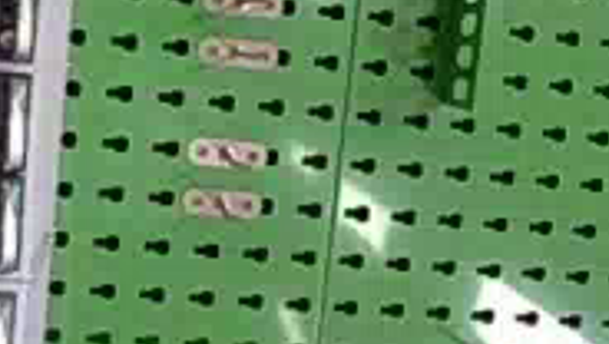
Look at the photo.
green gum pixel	not in frame
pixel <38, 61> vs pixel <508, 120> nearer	pixel <38, 61>
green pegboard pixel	<147, 272>
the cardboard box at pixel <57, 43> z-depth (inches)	not in this picture
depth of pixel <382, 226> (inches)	33.2
